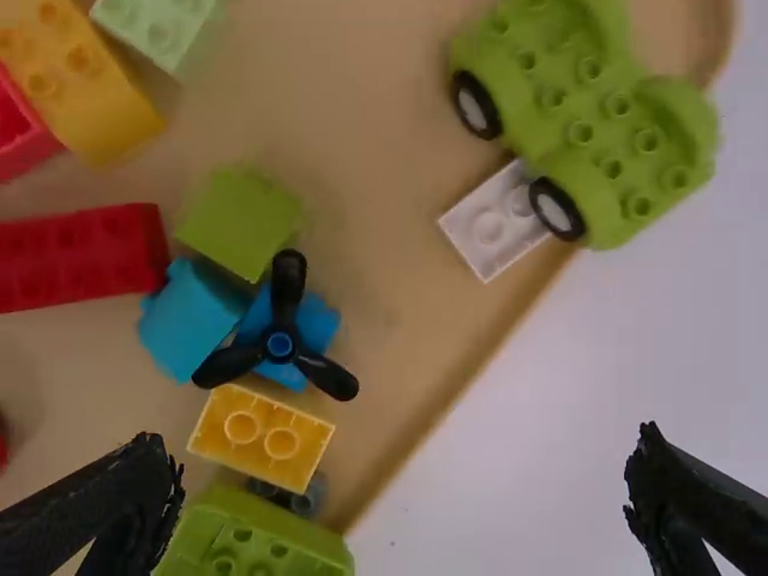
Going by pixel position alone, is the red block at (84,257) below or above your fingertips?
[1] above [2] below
1
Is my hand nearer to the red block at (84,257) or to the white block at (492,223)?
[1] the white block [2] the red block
1
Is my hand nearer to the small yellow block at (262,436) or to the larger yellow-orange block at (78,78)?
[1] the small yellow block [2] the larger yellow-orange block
1
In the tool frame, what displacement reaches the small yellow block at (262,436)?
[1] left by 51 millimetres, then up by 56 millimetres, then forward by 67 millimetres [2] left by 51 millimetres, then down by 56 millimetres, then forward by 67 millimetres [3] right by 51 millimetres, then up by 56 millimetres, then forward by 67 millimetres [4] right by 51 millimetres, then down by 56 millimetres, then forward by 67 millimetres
2
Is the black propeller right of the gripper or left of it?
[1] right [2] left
2
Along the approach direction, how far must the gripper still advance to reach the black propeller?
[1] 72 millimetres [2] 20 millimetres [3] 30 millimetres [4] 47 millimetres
1
